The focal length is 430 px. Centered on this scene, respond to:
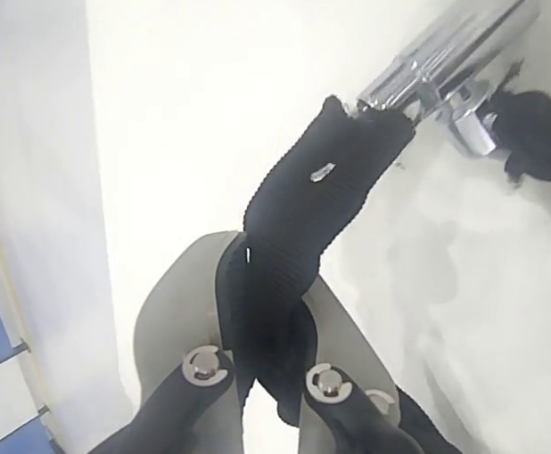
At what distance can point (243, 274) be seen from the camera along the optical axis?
121mm

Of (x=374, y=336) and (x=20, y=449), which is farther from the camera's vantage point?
(x=20, y=449)

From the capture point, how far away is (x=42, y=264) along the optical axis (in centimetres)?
269.4

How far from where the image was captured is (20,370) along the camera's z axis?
163.07 inches

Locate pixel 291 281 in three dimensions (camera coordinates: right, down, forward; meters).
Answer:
(0.004, 0.015, 0.115)

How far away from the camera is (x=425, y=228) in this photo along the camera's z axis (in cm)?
17.0

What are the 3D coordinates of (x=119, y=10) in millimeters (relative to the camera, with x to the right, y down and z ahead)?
(-85, -118, 244)

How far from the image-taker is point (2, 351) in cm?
396.4

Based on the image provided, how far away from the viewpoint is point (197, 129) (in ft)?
0.78

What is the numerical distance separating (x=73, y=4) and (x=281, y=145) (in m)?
1.54

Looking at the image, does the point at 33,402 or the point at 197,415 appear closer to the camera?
the point at 197,415

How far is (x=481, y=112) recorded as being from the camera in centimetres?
13.0

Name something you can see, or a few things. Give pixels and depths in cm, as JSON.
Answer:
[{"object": "chrome cylinder", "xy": [461, 60], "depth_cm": 11.8}]

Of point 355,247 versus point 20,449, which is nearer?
point 355,247

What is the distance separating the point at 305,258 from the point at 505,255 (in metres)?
0.08

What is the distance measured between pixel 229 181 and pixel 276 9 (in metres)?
0.09

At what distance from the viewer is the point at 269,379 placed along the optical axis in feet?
0.40

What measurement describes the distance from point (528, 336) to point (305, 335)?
0.317 feet
